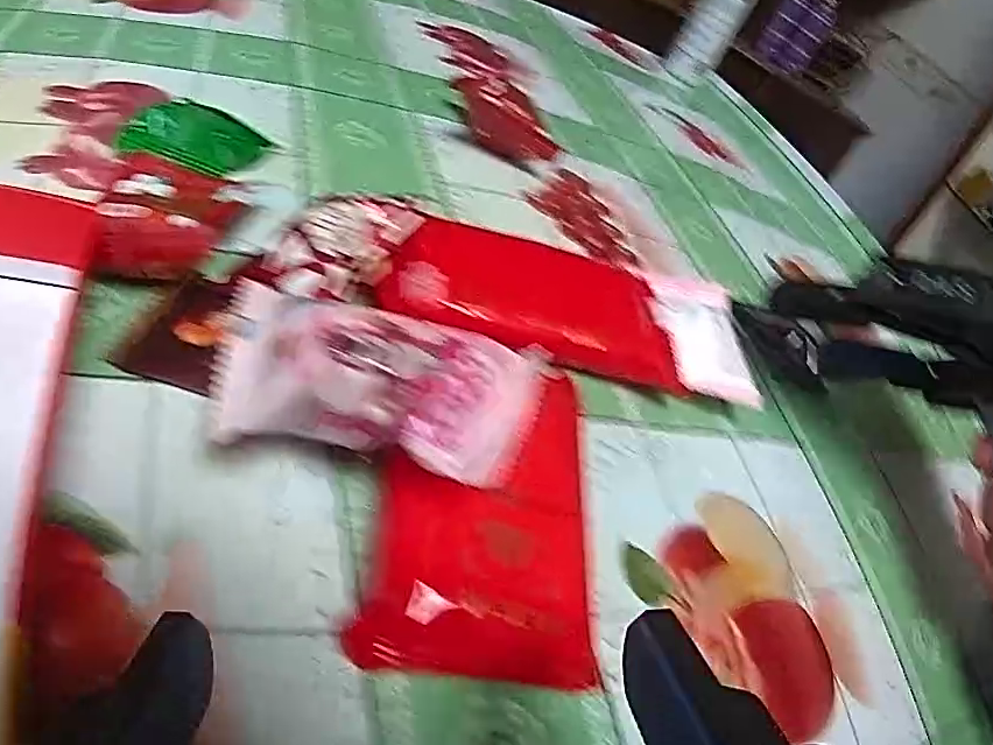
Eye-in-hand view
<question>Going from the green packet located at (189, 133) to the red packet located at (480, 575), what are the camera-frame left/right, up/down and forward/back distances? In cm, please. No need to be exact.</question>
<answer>right 9cm, down 13cm, back 7cm</answer>
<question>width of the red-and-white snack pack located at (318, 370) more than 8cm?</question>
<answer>no</answer>
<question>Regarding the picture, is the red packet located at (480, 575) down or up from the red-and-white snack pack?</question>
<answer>down</answer>
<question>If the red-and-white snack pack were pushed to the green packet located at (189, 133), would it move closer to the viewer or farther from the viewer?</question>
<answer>farther</answer>
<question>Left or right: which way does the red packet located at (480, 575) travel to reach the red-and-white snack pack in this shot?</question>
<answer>left</answer>
